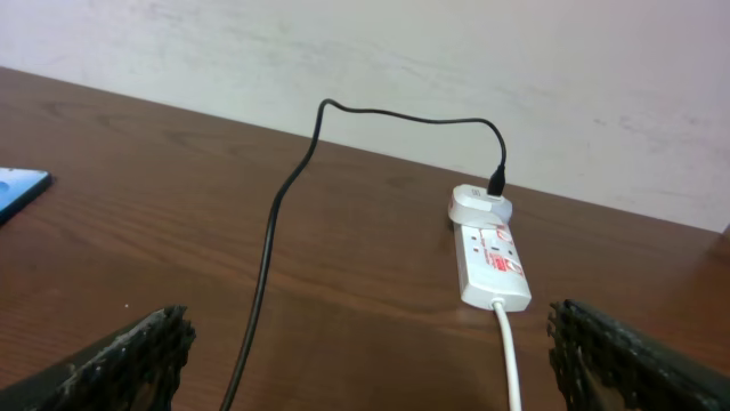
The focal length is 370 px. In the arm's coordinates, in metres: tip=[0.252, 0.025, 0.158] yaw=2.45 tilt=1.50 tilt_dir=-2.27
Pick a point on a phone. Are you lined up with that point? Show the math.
Phone: at (24, 183)
Spot straight below the gripper: below the picture
Gap right in the picture ≈ -0.322 m
Gap up in the picture ≈ 0.262 m
Picture right, in the arm's axes = (cos(yaw), sin(yaw)) = (cos(2.45), sin(2.45)) = (-0.770, 0.638)
Picture up, in the arm's axes = (-sin(yaw), cos(yaw)) = (-0.638, -0.770)
Move = gap right × picture right + gap up × picture up = -0.322 × (-0.770, 0.638) + 0.262 × (-0.638, -0.770) = (0.081, -0.407) m
Goal = tip + move = (0.252, 0.025) + (0.081, -0.407) = (0.333, -0.382) m
Length of the move = √(0.081² + (-0.407)²) = 0.415 m
Lined up (within 0.02 m)? 0.415 ≥ 0.02, so no
